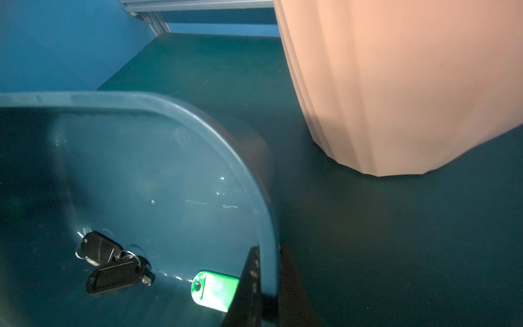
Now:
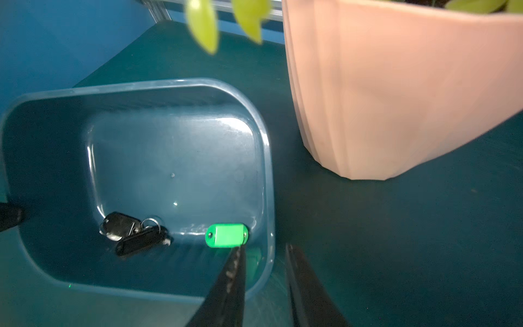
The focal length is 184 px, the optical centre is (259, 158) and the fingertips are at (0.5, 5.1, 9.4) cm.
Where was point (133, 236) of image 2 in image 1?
[111, 266]
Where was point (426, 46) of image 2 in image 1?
out of view
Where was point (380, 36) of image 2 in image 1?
out of view
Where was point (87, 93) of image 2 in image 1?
[48, 98]
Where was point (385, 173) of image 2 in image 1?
[423, 166]
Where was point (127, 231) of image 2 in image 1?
[106, 257]
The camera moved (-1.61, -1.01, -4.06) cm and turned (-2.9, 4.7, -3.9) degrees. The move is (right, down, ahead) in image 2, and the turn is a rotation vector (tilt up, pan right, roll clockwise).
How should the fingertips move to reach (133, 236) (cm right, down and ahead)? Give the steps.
In image 1: (111, 266)
Lens distortion: small
Without the rotation = (111, 266) rotated by (2.9, -4.7, 3.9) degrees = (82, 250)
Shift in x = 82 - 133 = -51 px
Pixels from centre = 82 - 259 = -177 px
Depth = (focal length * move right - pixels from centre * move ahead) / shift = (184 * (-1.61) - (-177) * (-4.06)) / (-51) = (-296.24 - 718.62) / (-51) = -1014.86 / (-51) = 19.9 cm
Right of the camera ~ -13.7 cm
Down from the camera ~ 8.0 cm
From the fingertips = (right, down, depth) - fingertips = (-13.7, 8.0, 19.9) - (0.5, 5.1, 9.4) = (-14.2, 2.9, 10.5) cm
Between the fingers? no
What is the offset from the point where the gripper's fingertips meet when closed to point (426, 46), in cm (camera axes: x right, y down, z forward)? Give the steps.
In image 1: out of view, so can't triangulate
Estimated depth ~ 8.1 cm
Right of the camera ~ 7.4 cm
Down from the camera ~ -4.6 cm
From the fingertips = (right, down, depth) - fingertips = (7.4, -4.6, 8.1) - (0.5, 5.1, 9.4) = (6.9, -9.7, -1.3) cm
Between the fingers? no
